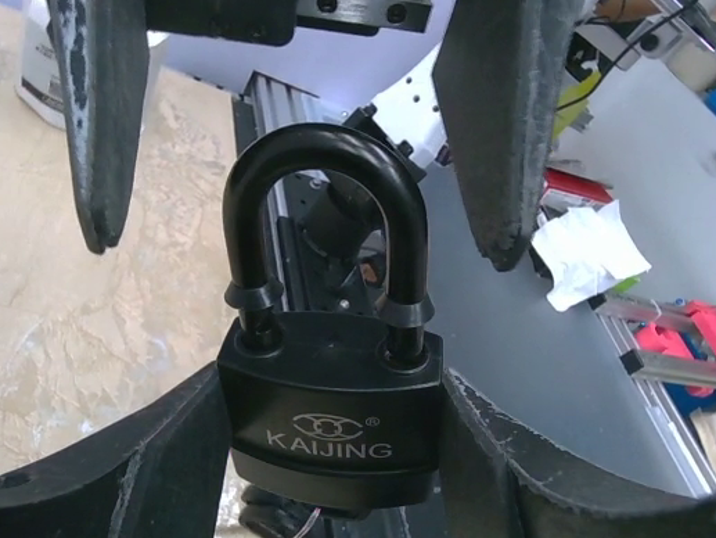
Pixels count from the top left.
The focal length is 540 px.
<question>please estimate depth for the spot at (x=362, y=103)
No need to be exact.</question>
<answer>The depth of the spot at (x=362, y=103) is 79 cm.</answer>
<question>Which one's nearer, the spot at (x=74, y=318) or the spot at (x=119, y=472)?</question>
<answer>From the camera's viewpoint, the closer of the spot at (x=74, y=318) and the spot at (x=119, y=472) is the spot at (x=119, y=472).</answer>
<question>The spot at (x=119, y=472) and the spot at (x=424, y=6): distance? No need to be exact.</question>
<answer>The segment joining the spot at (x=119, y=472) and the spot at (x=424, y=6) has a length of 14 cm.</answer>
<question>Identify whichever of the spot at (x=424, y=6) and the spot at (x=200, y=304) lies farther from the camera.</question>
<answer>Between the spot at (x=200, y=304) and the spot at (x=424, y=6), the one that lies farther from the camera is the spot at (x=200, y=304).</answer>
